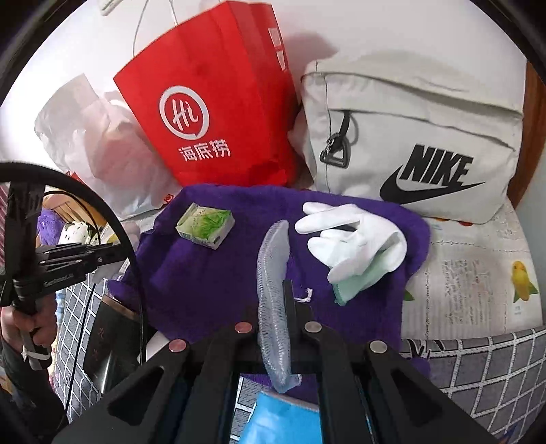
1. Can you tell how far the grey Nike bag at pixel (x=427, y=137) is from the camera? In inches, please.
That's 6.2 in.
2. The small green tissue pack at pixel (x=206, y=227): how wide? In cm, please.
That'd be about 5.4 cm.
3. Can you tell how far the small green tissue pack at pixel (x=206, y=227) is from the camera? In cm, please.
It's roughly 26.6 cm from the lens.
